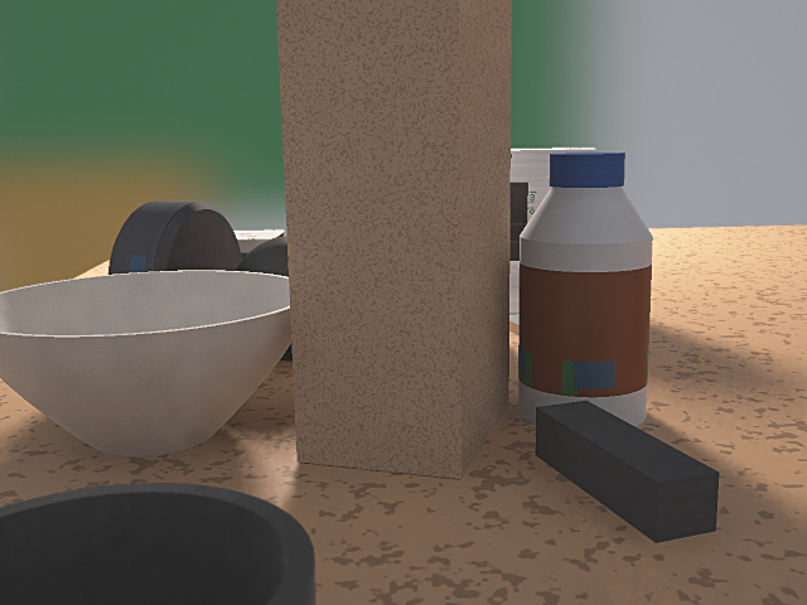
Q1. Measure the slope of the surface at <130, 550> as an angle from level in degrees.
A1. 88 deg

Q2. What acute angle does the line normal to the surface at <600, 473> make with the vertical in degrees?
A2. 90 deg

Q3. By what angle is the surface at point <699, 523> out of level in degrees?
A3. 90 deg

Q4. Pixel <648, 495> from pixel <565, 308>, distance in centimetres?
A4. 10 cm

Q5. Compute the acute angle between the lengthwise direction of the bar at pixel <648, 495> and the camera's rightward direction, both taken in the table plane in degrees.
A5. 71 deg

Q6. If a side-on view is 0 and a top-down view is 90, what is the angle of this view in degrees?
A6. 11 deg

